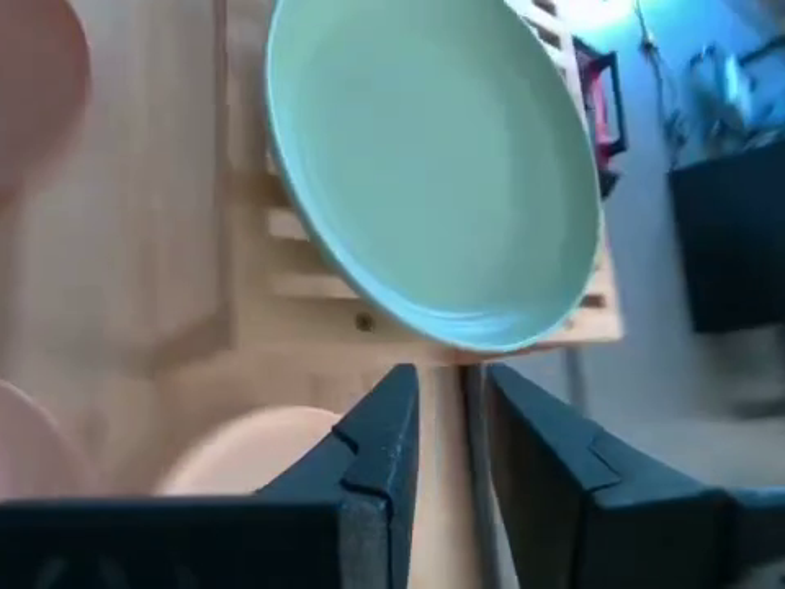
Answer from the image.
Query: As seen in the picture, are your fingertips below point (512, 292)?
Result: Yes.
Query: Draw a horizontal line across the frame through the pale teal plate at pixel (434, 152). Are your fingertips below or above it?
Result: In the frame, the fingertips are below the pale teal plate at pixel (434, 152).
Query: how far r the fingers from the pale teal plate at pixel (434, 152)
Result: Distance is 193 mm.
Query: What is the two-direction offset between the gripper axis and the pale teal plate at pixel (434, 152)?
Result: It's 2 mm to the right and 28 mm up in the gripper's frame.
